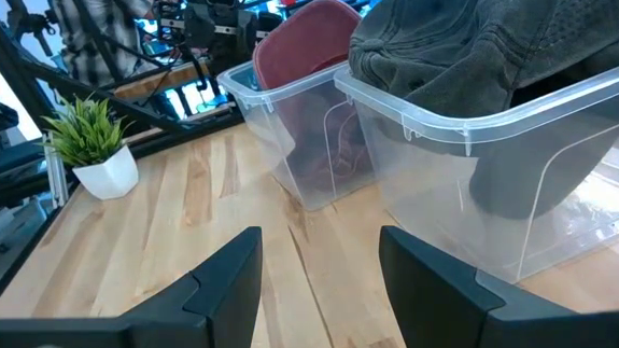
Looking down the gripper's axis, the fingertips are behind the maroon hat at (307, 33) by 0.401 meters.
